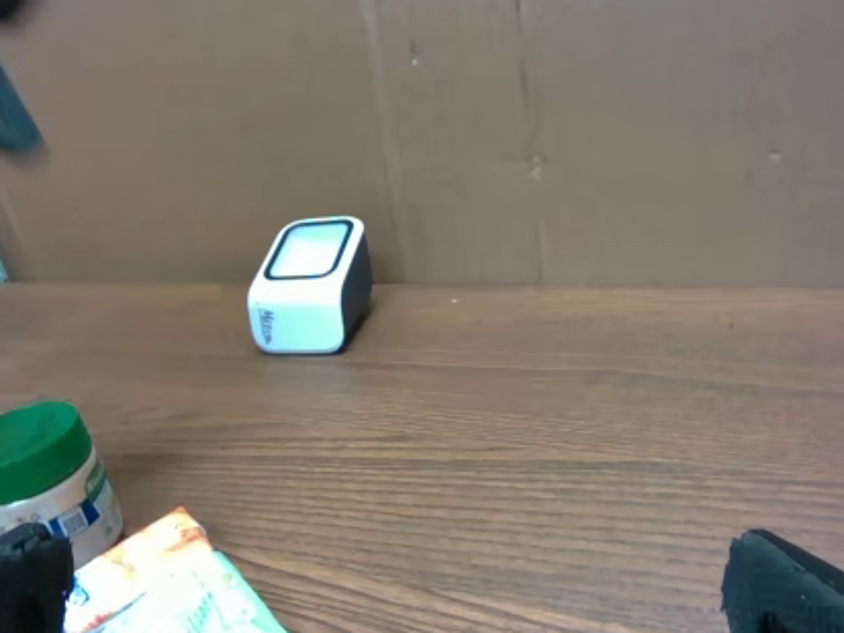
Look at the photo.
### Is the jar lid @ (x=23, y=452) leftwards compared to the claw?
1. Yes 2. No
1.

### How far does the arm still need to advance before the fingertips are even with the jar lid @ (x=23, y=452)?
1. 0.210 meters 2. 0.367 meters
1.

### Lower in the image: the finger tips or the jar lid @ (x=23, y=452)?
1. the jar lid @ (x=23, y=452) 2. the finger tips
2.

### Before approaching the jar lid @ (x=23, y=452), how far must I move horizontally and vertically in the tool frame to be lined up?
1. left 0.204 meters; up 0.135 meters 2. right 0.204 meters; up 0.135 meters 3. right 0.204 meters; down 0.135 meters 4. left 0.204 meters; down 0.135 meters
4.

